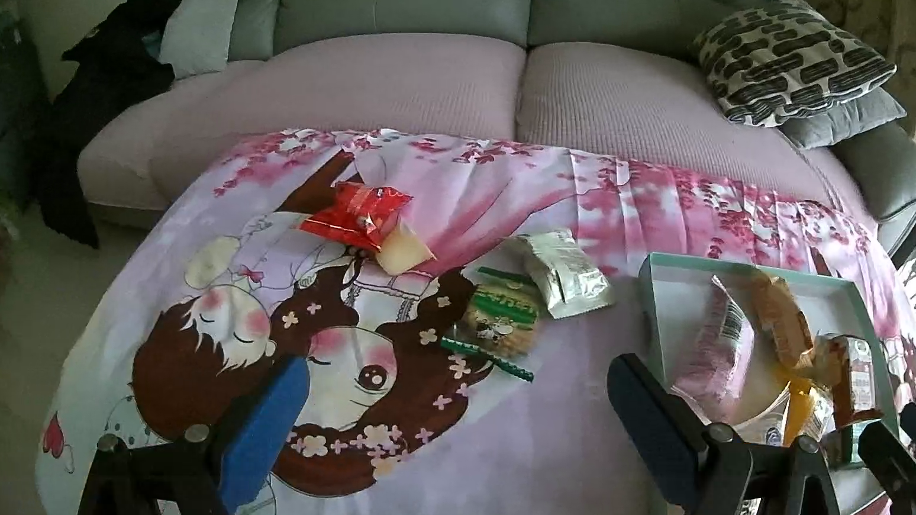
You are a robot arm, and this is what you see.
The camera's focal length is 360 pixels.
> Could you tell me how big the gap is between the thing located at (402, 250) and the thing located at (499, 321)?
37 millimeters
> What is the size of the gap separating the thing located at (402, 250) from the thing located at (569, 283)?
66 millimeters
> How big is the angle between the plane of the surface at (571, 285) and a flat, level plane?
28°
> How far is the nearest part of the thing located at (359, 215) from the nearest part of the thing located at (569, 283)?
97 millimeters
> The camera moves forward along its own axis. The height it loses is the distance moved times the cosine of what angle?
40°
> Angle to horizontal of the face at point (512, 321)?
4°
